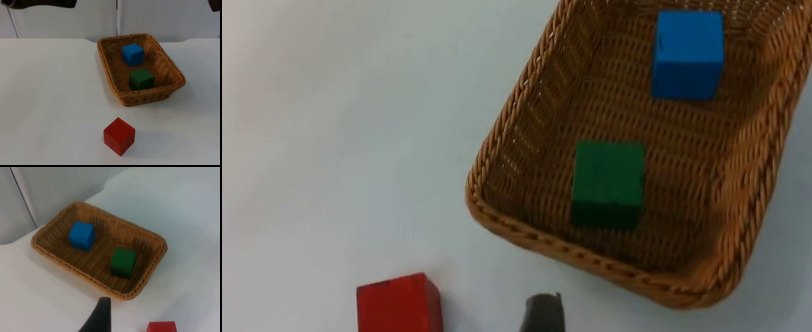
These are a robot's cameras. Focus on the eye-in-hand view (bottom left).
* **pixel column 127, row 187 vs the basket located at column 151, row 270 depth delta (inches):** 10.8
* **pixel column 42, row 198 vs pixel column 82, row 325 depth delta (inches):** 5.9
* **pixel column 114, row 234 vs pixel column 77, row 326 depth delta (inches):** 4.7
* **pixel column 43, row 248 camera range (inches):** 20.8
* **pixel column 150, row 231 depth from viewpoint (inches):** 20.7
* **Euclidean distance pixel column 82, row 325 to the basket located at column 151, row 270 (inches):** 7.5
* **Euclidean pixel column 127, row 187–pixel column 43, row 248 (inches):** 14.7
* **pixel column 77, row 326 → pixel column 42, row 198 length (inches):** 14.5
